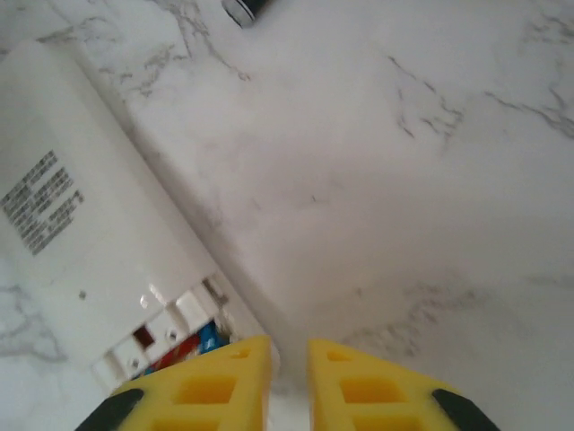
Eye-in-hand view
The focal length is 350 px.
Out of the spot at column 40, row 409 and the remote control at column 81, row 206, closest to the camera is the remote control at column 81, row 206.
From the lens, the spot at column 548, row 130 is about 3.6 inches away.
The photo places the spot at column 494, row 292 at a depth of 3.8 inches.
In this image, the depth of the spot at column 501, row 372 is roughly 3.8 inches.
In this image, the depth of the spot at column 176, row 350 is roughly 3.9 inches.
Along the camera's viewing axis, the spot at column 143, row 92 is 4.5 inches out.
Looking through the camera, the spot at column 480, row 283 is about 3.8 inches away.
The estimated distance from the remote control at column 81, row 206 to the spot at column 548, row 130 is 5.1 inches.
